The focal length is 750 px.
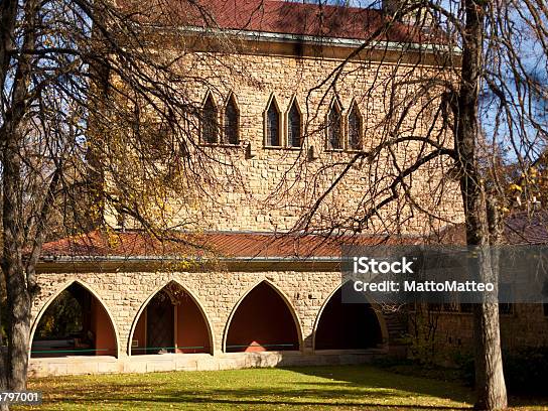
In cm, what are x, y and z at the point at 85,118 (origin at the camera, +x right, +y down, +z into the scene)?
(-255, -118, 1012)

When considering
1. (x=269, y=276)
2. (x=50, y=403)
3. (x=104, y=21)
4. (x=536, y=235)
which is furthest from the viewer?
(x=269, y=276)

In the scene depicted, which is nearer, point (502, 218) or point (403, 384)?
point (502, 218)

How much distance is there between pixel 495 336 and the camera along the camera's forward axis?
461 inches

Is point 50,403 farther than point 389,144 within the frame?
Yes

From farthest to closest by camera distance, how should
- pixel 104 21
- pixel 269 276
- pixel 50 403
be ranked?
1. pixel 269 276
2. pixel 50 403
3. pixel 104 21

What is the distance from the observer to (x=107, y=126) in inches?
380

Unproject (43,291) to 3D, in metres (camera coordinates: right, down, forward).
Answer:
(-5.89, 2.21, 19.19)

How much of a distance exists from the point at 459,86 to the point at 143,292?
1152cm

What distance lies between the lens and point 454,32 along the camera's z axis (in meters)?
10.2

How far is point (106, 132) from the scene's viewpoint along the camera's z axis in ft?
33.2

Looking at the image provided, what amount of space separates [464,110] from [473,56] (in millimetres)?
847

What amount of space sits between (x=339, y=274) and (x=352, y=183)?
168 inches

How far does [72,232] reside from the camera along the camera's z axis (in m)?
14.1

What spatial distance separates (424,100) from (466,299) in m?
7.59

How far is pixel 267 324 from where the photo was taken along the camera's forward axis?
23.7 m

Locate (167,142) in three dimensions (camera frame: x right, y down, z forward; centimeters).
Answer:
(-146, -87, 1028)

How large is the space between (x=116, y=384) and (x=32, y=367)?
2.96 m

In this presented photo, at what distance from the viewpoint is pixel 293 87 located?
2454 centimetres

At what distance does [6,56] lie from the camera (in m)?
9.53

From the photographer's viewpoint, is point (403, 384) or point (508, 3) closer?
point (508, 3)

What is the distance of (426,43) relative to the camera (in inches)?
403

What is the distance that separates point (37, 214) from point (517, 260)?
10388 mm
